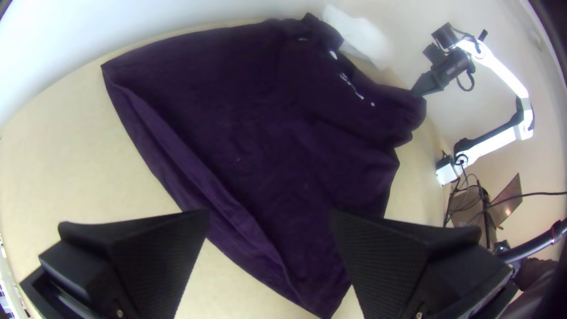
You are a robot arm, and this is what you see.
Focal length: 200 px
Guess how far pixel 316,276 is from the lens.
233 millimetres
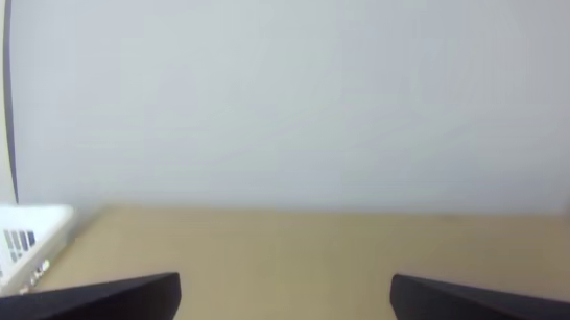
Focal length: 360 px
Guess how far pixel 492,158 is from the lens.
779 millimetres
